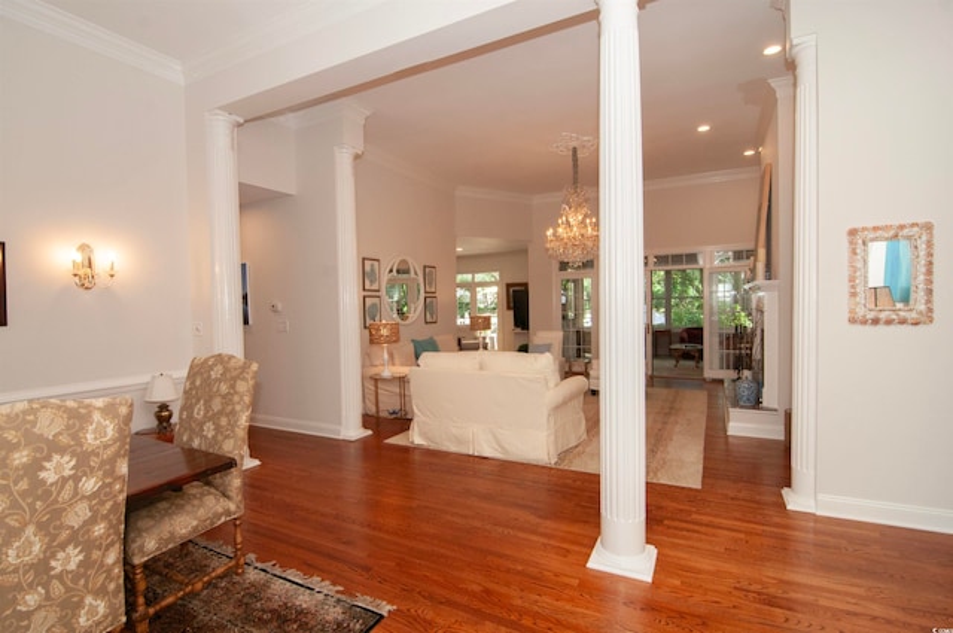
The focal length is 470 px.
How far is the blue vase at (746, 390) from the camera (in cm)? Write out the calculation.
Edge pixels: (747, 377), (747, 407)
True size ~ 32.3 cm
Apparent size = 407 - 377 = 30 px
Distance from the camera = focal length * true size / apparent size = 470 * 32.3 / 30 = 506.0 cm
